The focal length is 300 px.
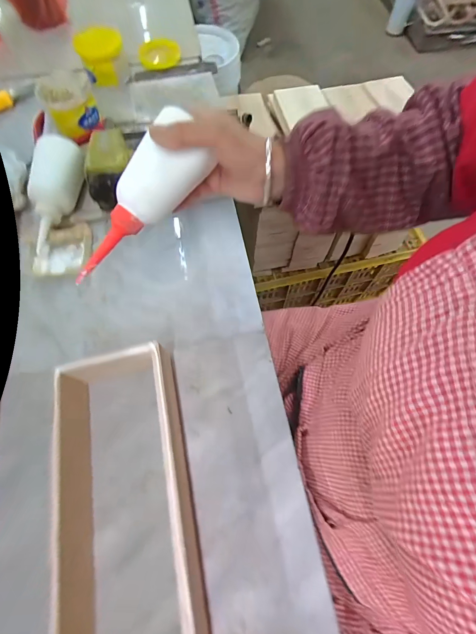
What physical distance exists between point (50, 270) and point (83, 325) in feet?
0.30

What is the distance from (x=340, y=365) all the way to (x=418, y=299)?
0.15m

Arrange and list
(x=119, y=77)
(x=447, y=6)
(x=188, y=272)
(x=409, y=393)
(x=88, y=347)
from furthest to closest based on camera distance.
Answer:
(x=447, y=6) → (x=119, y=77) → (x=188, y=272) → (x=88, y=347) → (x=409, y=393)

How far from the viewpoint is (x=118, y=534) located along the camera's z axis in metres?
0.28

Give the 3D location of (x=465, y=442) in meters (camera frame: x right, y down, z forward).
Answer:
(0.098, 0.054, 0.129)

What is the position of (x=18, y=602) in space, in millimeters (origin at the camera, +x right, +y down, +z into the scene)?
(-192, 249, 262)

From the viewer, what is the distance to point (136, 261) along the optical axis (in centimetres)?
39.8

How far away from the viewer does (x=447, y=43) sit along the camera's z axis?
1.73 meters

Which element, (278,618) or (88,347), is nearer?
(278,618)

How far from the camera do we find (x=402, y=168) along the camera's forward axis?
280mm

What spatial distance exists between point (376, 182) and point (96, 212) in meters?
0.36

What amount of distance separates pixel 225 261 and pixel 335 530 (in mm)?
315

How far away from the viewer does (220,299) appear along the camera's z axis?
0.38 metres

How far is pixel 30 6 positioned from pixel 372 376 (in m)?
0.91

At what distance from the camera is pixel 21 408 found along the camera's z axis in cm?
32.9

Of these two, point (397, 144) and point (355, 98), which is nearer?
point (397, 144)

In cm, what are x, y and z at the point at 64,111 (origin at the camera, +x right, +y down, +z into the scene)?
(-25.6, -30.2, 44.0)

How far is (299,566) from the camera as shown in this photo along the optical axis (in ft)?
0.87

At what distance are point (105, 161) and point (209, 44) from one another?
112.7 cm

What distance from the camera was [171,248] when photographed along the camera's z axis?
1.308 ft

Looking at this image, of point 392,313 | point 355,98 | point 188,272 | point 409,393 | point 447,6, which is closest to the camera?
point 409,393

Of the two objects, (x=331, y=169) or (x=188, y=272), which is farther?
(x=188, y=272)

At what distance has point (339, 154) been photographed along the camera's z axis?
0.27 meters
